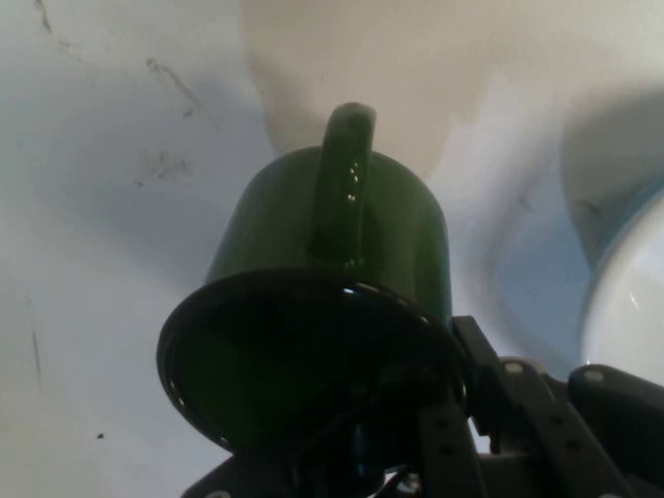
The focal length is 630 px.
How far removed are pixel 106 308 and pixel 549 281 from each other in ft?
0.716

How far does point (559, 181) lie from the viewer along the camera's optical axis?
0.266 metres

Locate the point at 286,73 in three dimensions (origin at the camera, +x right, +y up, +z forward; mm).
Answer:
(-19, 74, 265)

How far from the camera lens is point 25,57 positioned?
0.279 metres

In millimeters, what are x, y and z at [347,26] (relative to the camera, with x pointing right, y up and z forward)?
(6, 90, 255)

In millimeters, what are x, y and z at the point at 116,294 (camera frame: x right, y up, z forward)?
(-110, -23, 320)

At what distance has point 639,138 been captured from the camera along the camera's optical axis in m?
0.255

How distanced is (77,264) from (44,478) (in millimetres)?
150

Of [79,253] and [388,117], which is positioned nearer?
[388,117]

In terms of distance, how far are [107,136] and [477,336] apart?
202 millimetres

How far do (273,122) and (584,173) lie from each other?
133 mm

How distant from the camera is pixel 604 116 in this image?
254 millimetres

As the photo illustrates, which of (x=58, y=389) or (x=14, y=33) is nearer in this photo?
(x=14, y=33)

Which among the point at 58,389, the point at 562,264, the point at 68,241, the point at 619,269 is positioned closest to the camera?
the point at 619,269

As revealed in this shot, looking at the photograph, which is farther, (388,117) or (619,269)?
(388,117)

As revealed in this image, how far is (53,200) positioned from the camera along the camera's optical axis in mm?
304

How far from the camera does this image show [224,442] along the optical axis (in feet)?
0.613

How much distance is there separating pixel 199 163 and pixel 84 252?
79mm

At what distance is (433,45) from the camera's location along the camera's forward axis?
253mm

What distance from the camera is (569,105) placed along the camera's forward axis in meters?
0.254

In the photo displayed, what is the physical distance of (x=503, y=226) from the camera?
0.277 metres

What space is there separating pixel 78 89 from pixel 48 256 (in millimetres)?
88

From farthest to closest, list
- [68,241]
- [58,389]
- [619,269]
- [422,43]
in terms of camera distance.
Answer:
[58,389]
[68,241]
[422,43]
[619,269]
